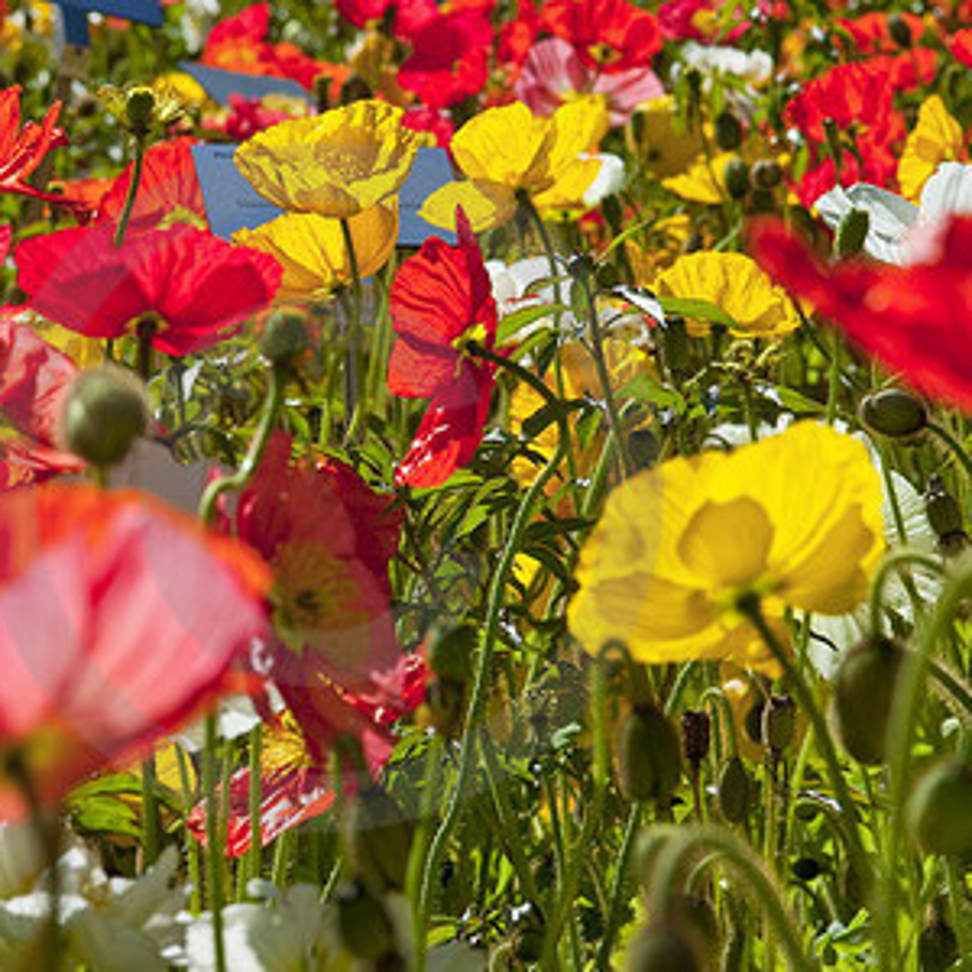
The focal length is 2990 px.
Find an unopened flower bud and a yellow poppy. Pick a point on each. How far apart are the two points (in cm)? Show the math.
Unopened flower bud: pixel (866, 698), depth: about 61.3 cm
Yellow poppy: pixel (730, 549), depth: about 62.4 cm
Gap in the image plane: about 4.0 cm
Depth gap = 62.4 - 61.3 = 1.1 cm
Straight-line distance = sqrt(gap in the image plane^2 + depth gap^2) = sqrt(4.0^2 + 1.1^2) = 4.1 cm
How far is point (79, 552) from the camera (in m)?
0.478
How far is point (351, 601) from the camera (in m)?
0.723
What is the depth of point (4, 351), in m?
0.740
